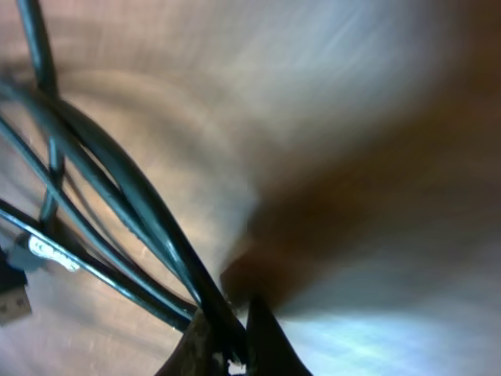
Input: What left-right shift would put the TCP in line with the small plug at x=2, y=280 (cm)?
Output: 10.0 cm to the left
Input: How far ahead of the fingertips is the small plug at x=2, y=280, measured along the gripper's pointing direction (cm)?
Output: 3.7 cm
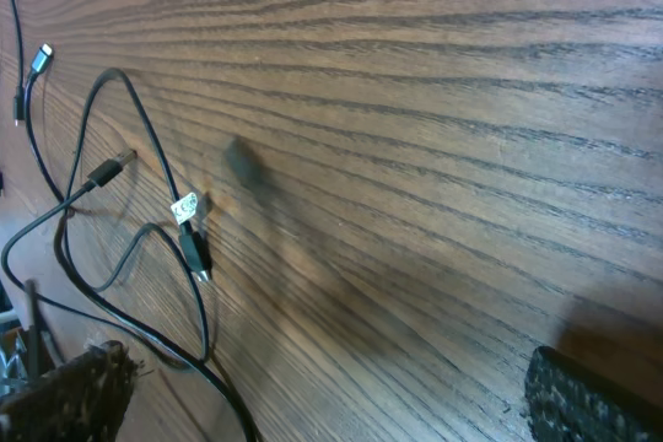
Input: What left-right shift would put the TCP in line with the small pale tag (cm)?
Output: 7.7 cm to the left
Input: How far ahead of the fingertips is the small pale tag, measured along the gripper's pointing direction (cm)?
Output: 11.3 cm
